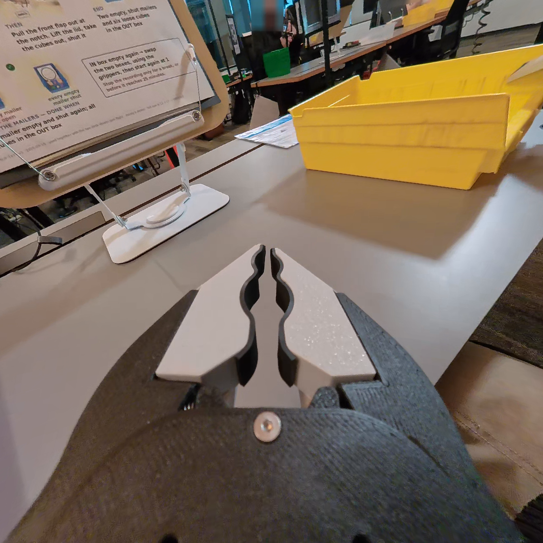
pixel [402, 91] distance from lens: 41.7 centimeters.
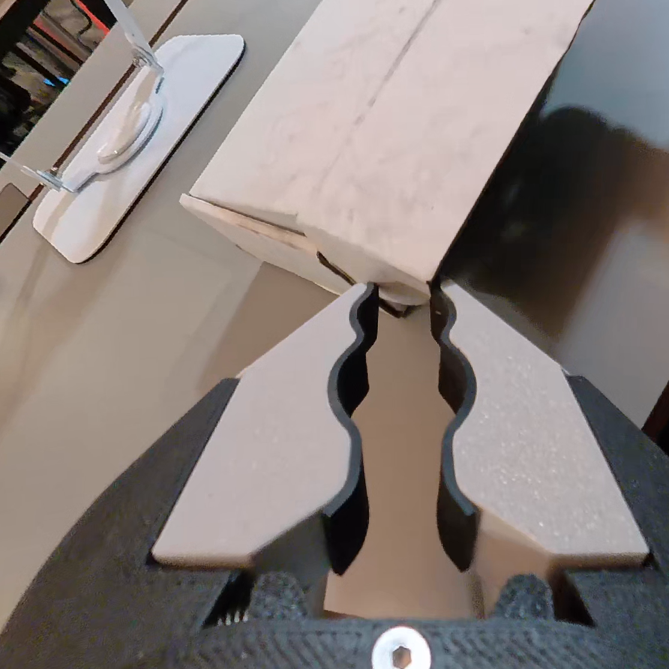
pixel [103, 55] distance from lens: 63.0 centimeters.
